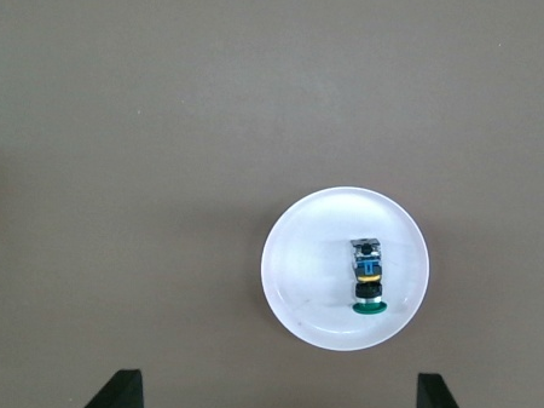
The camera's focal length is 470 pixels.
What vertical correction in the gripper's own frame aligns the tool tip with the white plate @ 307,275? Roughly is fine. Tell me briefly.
Shift 2 in down.
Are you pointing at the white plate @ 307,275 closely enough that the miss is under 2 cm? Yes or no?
No
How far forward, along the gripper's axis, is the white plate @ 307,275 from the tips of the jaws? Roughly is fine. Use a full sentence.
The forward offset of the white plate @ 307,275 from the gripper's fingertips along the gripper's axis is 14 in.
